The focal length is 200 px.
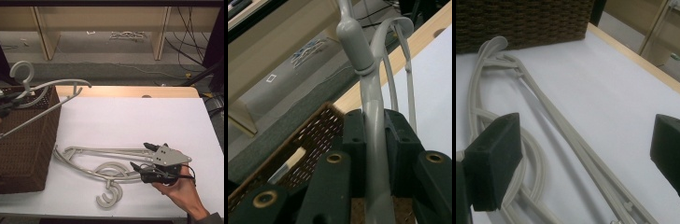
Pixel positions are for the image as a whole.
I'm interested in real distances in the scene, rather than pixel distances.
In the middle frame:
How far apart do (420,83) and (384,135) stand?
0.398 meters

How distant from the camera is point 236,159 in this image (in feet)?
5.445

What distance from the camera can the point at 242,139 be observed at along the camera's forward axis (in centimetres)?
178.8

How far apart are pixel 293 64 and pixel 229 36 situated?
4.284ft

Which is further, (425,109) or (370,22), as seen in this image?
(370,22)

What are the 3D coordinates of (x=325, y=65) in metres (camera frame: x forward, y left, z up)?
(1.915, 0.131, 0.432)

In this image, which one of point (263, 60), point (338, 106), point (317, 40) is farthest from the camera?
point (317, 40)

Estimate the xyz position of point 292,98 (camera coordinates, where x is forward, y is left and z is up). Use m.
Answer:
(1.832, 0.411, 0.120)

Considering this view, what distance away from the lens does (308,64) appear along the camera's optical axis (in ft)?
6.767

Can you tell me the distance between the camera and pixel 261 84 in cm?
227.4

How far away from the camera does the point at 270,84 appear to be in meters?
2.185

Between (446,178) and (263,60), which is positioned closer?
(446,178)

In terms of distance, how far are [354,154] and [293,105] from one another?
1.730m

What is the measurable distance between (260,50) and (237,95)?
37.7 cm

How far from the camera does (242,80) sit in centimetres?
153.9

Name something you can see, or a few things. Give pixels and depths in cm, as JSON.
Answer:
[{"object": "grey bar", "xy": [373, 140], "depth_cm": 9.4}]

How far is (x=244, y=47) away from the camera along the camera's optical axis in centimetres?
143.7

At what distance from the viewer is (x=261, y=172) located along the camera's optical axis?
337 mm
